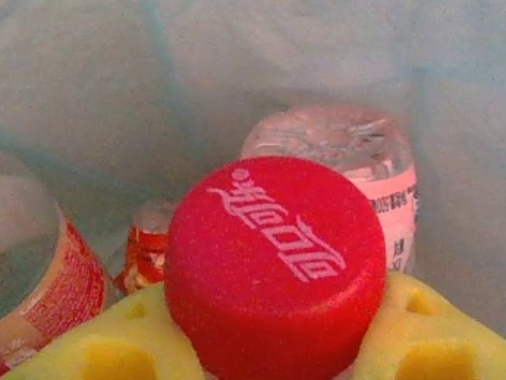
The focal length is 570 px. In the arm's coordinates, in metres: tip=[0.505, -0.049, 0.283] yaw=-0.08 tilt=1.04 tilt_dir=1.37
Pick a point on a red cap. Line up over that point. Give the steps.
Red cap: pixel (276, 251)
Going straight down, the gripper lands at: (276, 324)
Gap right in the image ≈ -0.005 m
Gap up in the image ≈ 0.003 m
Image right, in the arm's axes = (cos(yaw), sin(yaw)) = (cos(-0.08), sin(-0.08)) = (0.997, -0.080)
Image up, in the arm's axes = (-sin(yaw), cos(yaw)) = (0.080, 0.997)
Move = gap right × image right + gap up × image up = -0.005 × (0.997, -0.080) + 0.003 × (0.080, 0.997) = (-0.005, 0.003) m
Goal = tip + move = (0.505, -0.049) + (-0.005, 0.003) = (0.500, -0.046) m
Length of the move = √((-0.005)² + 0.003²) = 0.006 m
Lined up before the move (within 0.02 m)? 0.006 < 0.02, so yes
